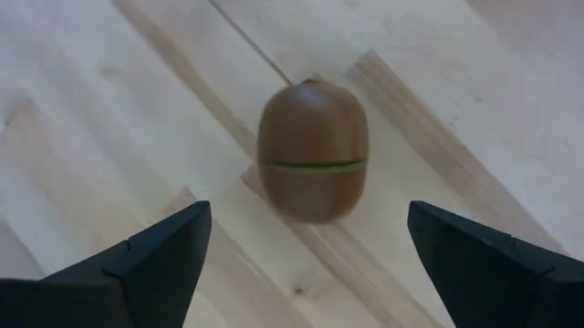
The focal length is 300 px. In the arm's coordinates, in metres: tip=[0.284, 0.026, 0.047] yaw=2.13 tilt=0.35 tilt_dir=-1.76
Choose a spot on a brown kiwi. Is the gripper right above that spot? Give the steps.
Brown kiwi: at (311, 149)
Spot straight below the gripper: (326, 201)
Error right in the picture ≈ -0.005 m
Error up in the picture ≈ 0.022 m
Picture right, in the arm's axes = (cos(yaw), sin(yaw)) = (cos(2.13), sin(2.13)) = (-0.531, 0.848)
Picture up, in the arm's axes = (-sin(yaw), cos(yaw)) = (-0.848, -0.531)
Move = error right × picture right + error up × picture up = -0.005 × (-0.531, 0.848) + 0.022 × (-0.848, -0.531) = (-0.016, -0.016) m
New position = tip + move = (0.284, 0.026) + (-0.016, -0.016) = (0.268, 0.010) m
Length of the move = √((-0.016)² + (-0.016)²) = 0.023 m
Lined up (within 0.02 m)? 0.023 ≥ 0.02, so no
